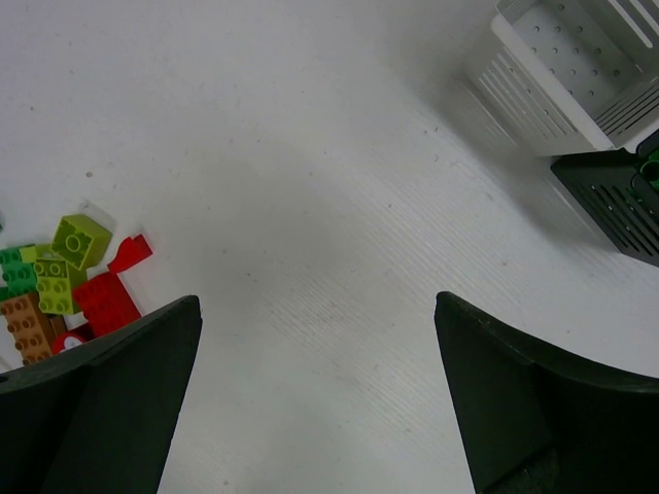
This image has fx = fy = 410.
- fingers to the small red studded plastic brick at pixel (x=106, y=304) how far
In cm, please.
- 24.4 centimetres
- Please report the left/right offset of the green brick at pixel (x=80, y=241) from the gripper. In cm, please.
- Left 18.9 centimetres
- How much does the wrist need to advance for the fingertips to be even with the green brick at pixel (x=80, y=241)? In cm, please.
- 12.7 centimetres
